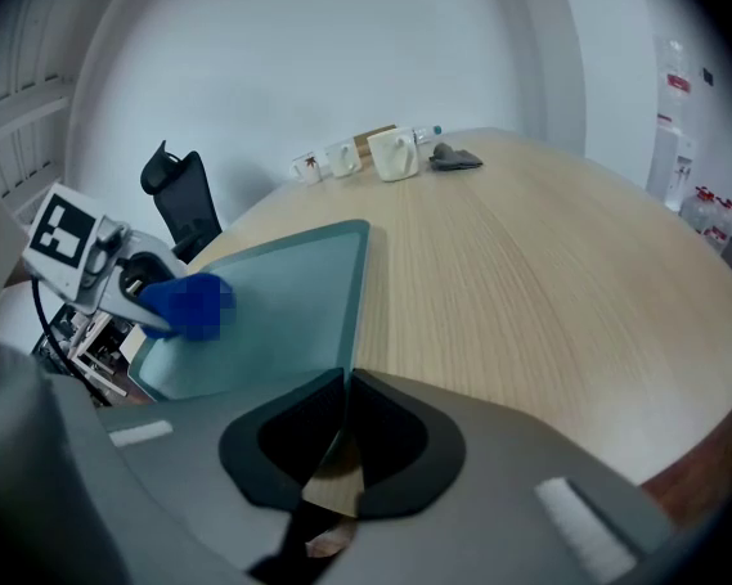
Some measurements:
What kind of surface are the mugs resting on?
They are resting on a light-coloured table with a wood-grain finish.
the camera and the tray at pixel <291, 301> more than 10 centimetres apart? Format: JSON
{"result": true}
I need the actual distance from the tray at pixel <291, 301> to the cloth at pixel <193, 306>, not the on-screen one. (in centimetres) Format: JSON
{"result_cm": 10.4}
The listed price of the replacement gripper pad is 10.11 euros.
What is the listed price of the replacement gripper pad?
10.11 euros
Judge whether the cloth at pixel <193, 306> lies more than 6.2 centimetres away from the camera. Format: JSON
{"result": true}
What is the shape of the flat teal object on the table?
It is rectangular with rounded corners.
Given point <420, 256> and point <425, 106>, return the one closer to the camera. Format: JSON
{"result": "point <420, 256>"}
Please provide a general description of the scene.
The photo shows an indoor workspace seen past the dark jaws of a gripper, with another gripper bearing a black-and-white marker at the left, next to a blue item. Several white mugs and a crumpled grey item stand towards the back, in front of a pale wall. A black chair is visible behind them on the left, and large clear bottles can be seen on the right.
